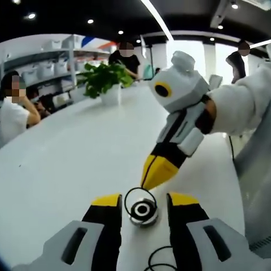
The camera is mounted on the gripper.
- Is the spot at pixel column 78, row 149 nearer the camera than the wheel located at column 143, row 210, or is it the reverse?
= wheel located at column 143, row 210
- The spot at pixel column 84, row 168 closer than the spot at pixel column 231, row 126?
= no
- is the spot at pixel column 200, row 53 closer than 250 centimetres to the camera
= no
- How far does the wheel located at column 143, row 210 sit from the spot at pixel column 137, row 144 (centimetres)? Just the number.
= 18.9
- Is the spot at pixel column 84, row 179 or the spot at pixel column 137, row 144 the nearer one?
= spot at pixel column 84, row 179
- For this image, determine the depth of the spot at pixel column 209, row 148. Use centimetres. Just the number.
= 25.2
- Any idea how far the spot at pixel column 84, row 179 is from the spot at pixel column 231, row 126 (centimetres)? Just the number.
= 29.2
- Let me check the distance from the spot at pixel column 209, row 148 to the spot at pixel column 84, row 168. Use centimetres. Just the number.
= 29.6
